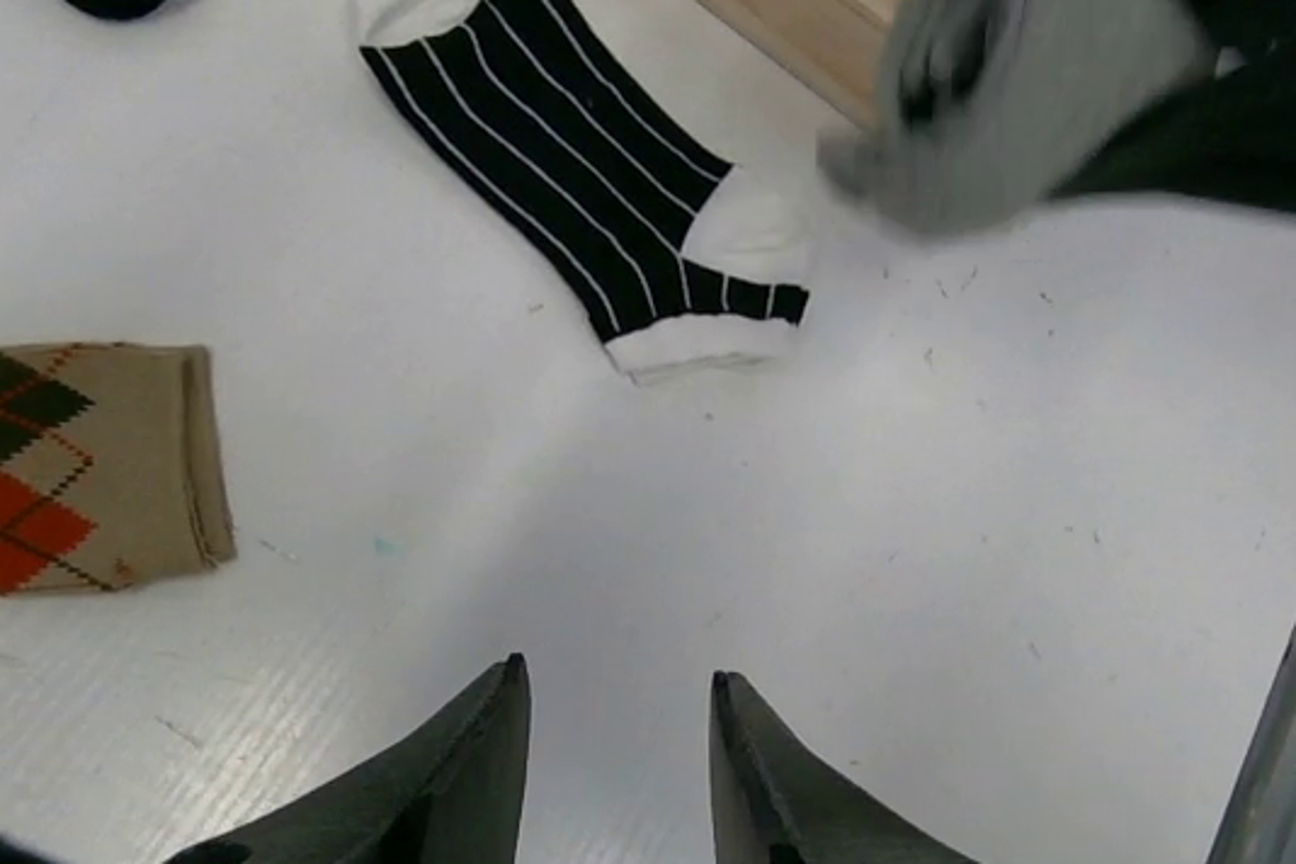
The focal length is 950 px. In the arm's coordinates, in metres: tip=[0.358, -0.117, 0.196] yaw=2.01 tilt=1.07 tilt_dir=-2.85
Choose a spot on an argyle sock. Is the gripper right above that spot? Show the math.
Argyle sock: at (30, 462)
Going straight down, the gripper lands at: (504, 714)
Gap right in the image ≈ -0.149 m
Gap up in the image ≈ 0.073 m
Image right, in the arm's axes = (cos(yaw), sin(yaw)) = (cos(2.01), sin(2.01)) = (-0.425, 0.905)
Image up, in the arm's axes = (-sin(yaw), cos(yaw)) = (-0.905, -0.425)
Move = gap right · image right + gap up · image up = -0.149 · (-0.425, 0.905) + 0.073 · (-0.905, -0.425) = (-0.003, -0.166) m
Goal = tip + move = (0.358, -0.117) + (-0.003, -0.166) = (0.355, -0.283) m
Length of the move = √((-0.003)² + (-0.166)²) = 0.166 m
Lined up (within 0.02 m)? 0.166 ≥ 0.02, so no
